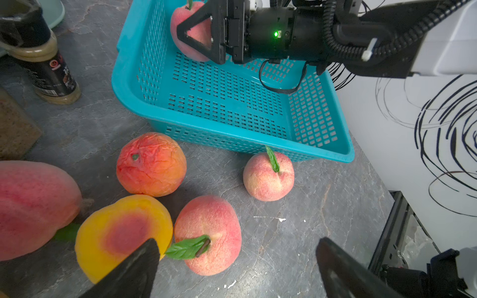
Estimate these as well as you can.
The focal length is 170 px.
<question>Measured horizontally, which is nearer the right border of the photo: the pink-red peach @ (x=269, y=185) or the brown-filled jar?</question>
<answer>the pink-red peach</answer>
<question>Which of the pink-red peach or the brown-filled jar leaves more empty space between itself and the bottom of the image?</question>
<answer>the brown-filled jar</answer>
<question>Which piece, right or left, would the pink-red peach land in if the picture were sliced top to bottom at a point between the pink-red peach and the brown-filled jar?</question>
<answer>right</answer>
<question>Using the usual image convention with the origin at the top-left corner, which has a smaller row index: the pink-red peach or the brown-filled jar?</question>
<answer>the brown-filled jar</answer>
